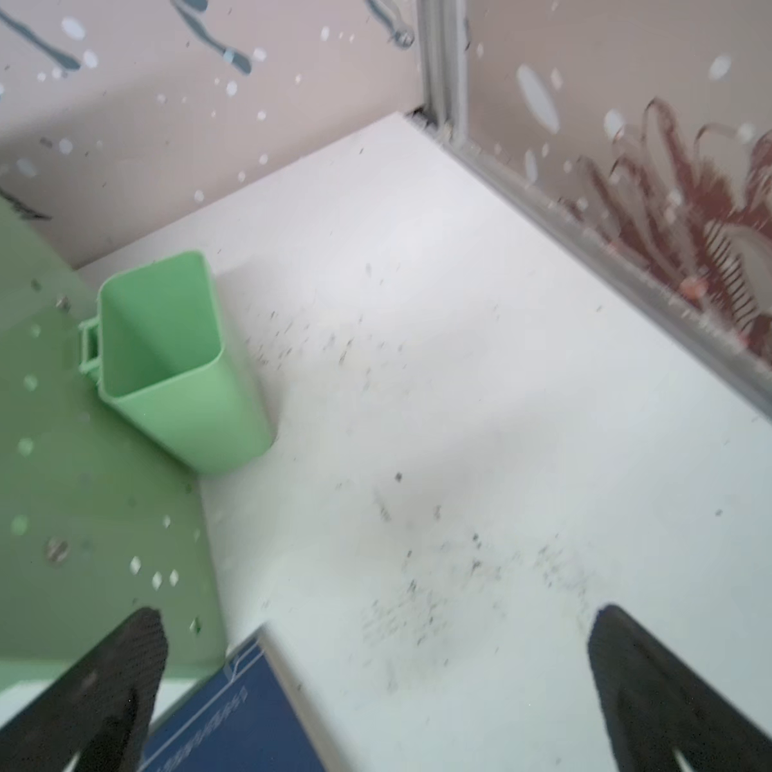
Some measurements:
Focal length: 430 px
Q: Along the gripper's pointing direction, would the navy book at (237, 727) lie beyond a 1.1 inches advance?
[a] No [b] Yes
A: b
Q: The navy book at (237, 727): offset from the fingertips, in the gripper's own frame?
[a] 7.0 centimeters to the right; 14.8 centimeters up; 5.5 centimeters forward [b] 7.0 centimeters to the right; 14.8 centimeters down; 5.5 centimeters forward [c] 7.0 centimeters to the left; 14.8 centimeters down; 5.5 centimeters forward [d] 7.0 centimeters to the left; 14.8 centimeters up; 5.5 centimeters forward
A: c
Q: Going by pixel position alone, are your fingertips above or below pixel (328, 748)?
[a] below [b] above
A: b
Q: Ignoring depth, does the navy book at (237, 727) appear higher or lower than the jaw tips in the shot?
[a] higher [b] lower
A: b
